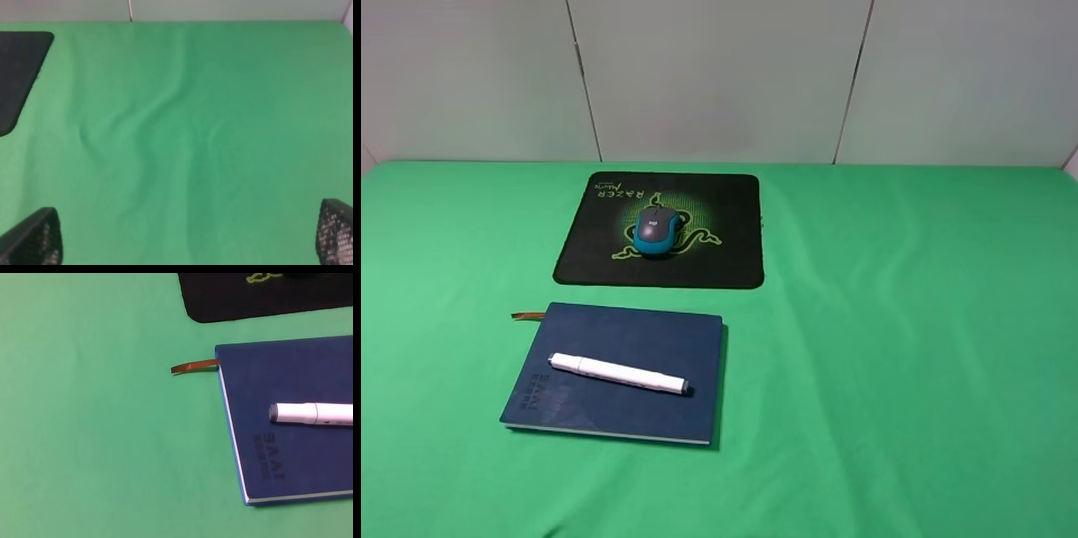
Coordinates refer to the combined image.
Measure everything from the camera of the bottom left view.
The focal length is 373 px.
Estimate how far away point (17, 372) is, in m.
0.40
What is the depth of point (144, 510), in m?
0.32
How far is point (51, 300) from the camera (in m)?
0.44
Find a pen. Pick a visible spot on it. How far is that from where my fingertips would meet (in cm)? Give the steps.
Where the fingertips would meet: pixel (186, 521), depth ≈ 10.2 cm
Pen: pixel (339, 415), depth ≈ 34.1 cm
Forward = object depth − fingertip depth = 34.1 − 10.2 = 23.9 cm
Right of the fingertips ≈ 15.4 cm
Down from the fingertips ≈ -1.1 cm
Straight-line distance = √(forward² + right² + down²) = √(23.9² + 15.4² + (-1.1)²) = 28.5 cm
